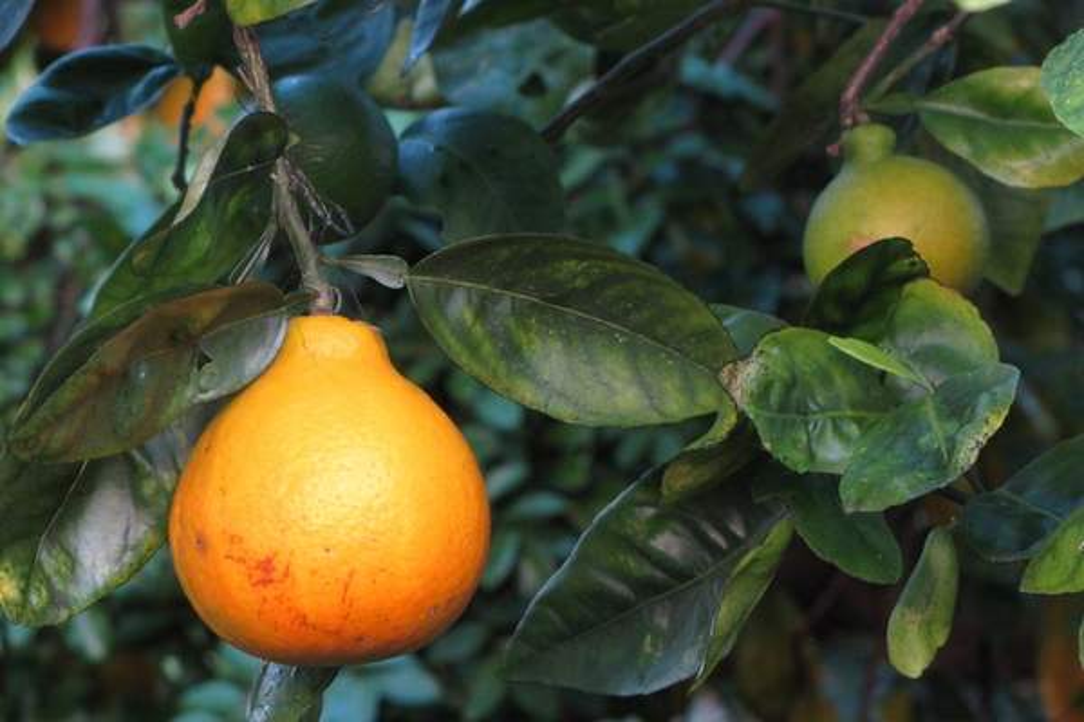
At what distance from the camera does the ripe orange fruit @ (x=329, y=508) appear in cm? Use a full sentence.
In this image, the depth of the ripe orange fruit @ (x=329, y=508) is roughly 65 centimeters.
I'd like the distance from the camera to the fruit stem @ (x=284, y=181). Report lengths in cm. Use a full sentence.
In this image, the depth of the fruit stem @ (x=284, y=181) is roughly 71 centimeters.
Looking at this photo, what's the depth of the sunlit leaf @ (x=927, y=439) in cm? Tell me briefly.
The depth at the sunlit leaf @ (x=927, y=439) is 68 centimeters.
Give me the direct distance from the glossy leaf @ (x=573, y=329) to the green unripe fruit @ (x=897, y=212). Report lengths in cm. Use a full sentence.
The glossy leaf @ (x=573, y=329) and the green unripe fruit @ (x=897, y=212) are 14 centimeters apart.
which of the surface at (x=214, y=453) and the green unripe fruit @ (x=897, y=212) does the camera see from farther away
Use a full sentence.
Between the surface at (x=214, y=453) and the green unripe fruit @ (x=897, y=212), the object deeper in the scene is the green unripe fruit @ (x=897, y=212).
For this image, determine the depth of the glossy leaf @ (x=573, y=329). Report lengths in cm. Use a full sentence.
The camera is separated from the glossy leaf @ (x=573, y=329) by 70 centimeters.
